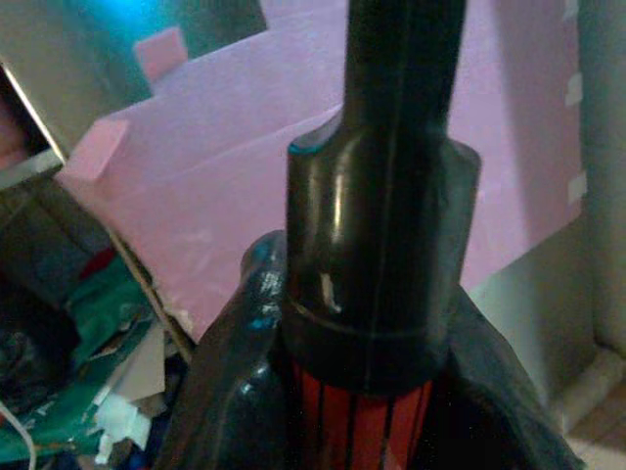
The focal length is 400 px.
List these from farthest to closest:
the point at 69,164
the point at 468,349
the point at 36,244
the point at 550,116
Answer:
the point at 36,244 → the point at 550,116 → the point at 69,164 → the point at 468,349

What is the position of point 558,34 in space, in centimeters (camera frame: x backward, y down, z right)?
(-45.5, -22.7, 28.1)

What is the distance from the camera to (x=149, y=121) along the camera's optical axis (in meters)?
0.319

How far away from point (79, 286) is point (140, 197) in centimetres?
55.3

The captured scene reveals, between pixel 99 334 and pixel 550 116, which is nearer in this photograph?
pixel 550 116

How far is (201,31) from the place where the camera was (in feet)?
1.023

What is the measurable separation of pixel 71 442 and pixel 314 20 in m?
0.654

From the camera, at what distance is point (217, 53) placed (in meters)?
0.320

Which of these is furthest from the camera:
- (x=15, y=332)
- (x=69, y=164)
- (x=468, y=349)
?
(x=15, y=332)

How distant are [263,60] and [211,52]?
0.043 metres

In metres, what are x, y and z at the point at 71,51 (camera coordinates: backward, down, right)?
(-0.288, -0.132, -0.181)

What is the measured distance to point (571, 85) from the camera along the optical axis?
1.600 feet

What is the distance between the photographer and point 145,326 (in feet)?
2.319

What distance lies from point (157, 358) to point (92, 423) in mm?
124

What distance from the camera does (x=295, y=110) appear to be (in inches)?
14.08

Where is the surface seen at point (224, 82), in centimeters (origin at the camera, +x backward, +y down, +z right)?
(-32.9, -12.4, -7.8)

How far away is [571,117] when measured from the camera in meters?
0.505

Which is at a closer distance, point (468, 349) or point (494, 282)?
point (468, 349)

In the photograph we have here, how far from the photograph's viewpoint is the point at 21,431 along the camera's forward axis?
57.5 centimetres

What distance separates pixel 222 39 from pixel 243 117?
62mm

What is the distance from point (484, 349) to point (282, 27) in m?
0.336

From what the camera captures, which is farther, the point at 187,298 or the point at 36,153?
the point at 36,153

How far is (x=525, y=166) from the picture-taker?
0.494 metres
